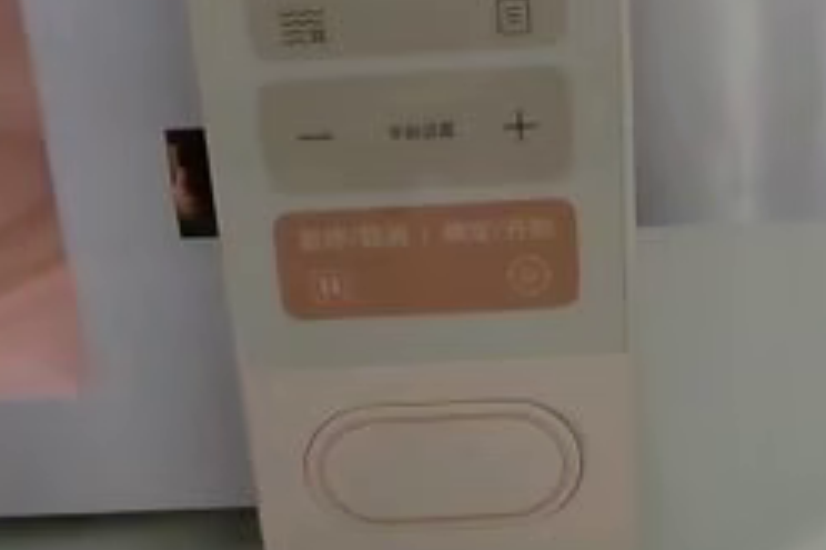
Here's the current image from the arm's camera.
Width-wise, the orange key near (x=431, y=268) comes in at 0.022 m.
The overall length of the button near (x=441, y=461) works out to 0.056 m.
Physically, the orange key near (x=431, y=268) is about 0.058 m in length.
Measured from the camera, the orange key near (x=431, y=268) is 0.255 m away.
